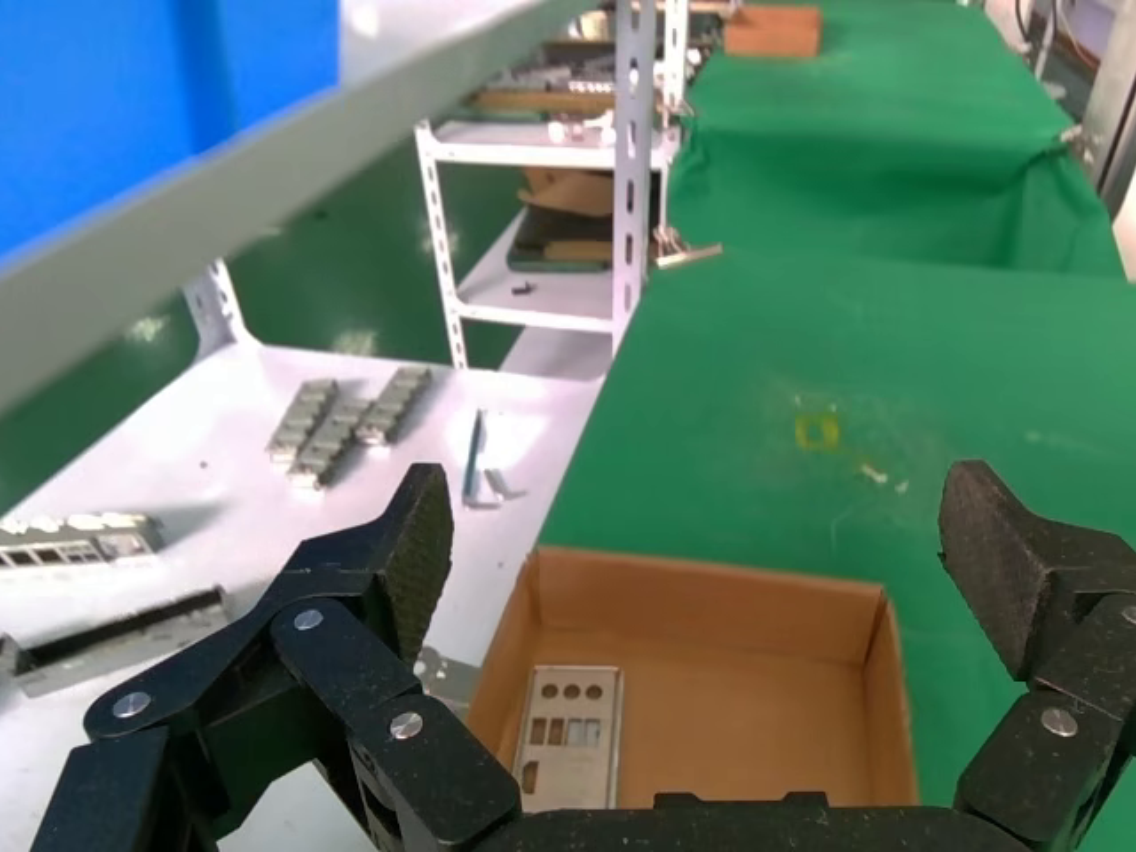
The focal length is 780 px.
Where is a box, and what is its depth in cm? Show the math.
Pixel: (787, 39)
Opposite edges: (725, 31), (820, 31)
Size in the image = 820 - 725 = 95 px
Actual size: about 19.9 cm
Depth = focal length * actual size / size in the image = 780 * 19.9 / 95 = 163.4 cm
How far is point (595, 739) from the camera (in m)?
0.36
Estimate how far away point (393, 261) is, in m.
2.49
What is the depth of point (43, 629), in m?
0.57
